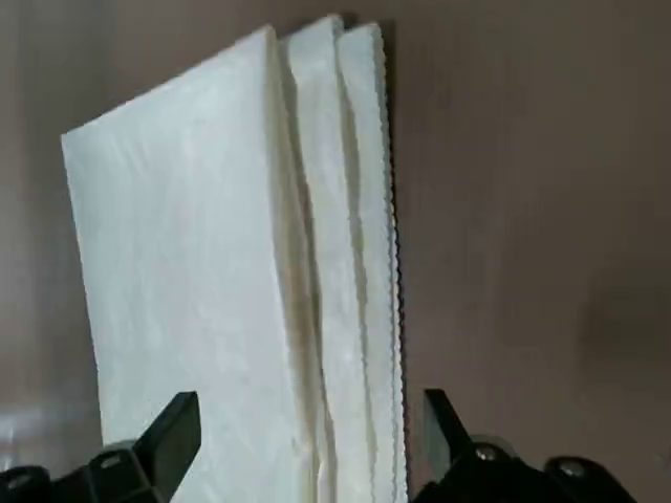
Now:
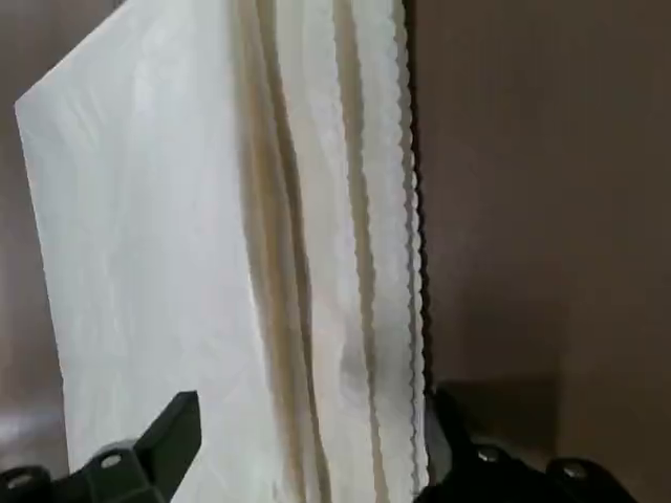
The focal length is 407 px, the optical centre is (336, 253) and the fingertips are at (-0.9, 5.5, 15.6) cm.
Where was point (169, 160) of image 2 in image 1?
[210, 196]
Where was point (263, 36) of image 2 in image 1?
[288, 119]
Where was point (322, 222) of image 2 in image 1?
[332, 250]
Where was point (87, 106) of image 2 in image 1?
[135, 147]
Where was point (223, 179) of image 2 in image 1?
[257, 215]
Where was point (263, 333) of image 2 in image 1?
[286, 323]
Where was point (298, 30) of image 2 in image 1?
[315, 118]
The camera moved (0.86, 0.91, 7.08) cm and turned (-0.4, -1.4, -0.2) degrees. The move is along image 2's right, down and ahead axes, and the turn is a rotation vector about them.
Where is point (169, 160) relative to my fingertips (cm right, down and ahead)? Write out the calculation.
Match in image 1: (210, 196)
Lens distortion: small
Without the rotation = (210, 196) rotated by (0.4, 1.4, 0.2) degrees = (221, 193)
Shift in x = 221 - 169 = 52 px
Pixels from centre = 221 - 336 = -115 px
Depth = (focal length × move right - pixels from centre × move ahead) / shift = (407 × 0.86 - (-115) × 7.08) / 52 = (350.02 - (-814.2)) / 52 = 1164.22 / 52 = 22.4 cm
Right of the camera = (x - centre x) × depth / focal length = (169 - 336) × 22.4 / 407 = -9.2 cm
Down from the camera = (y - centre y) × depth / focal length = (160 - 253) × 22.4 / 407 = -5.1 cm
From the fingertips = (right, down, depth) - fingertips = (-9.2, -5.1, 22.4) - (-0.9, 5.5, 15.6) = (-8.3, -10.6, 6.8) cm
Between the fingers? no
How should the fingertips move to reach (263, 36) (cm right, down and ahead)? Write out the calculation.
Match in image 1: (288, 119)
Lens distortion: small
Without the rotation = (288, 119) rotated by (0.4, 1.4, 0.2) degrees = (298, 116)
Shift in y = 116 - 36 = 80 px
Pixels from centre = 116 - 253 = -137 px
Depth = (focal length × move down - pixels from centre × move ahead) / shift = (407 × 0.91 - (-137) × 7.08) / 80 = (370.37 - (-969.96)) / 80 = 1340.33 / 80 = 16.8 cm
Right of the camera = (x - centre x) × depth / focal length = (263 - 336) × 16.8 / 407 = -3.0 cm
Down from the camera = (y - centre y) × depth / focal length = (36 - 253) × 16.8 / 407 = -9.0 cm
From the fingertips = (right, down, depth) - fingertips = (-3.0, -9.0, 16.8) - (-0.9, 5.5, 15.6) = (-2.1, -14.5, 1.2) cm
Between the fingers? no
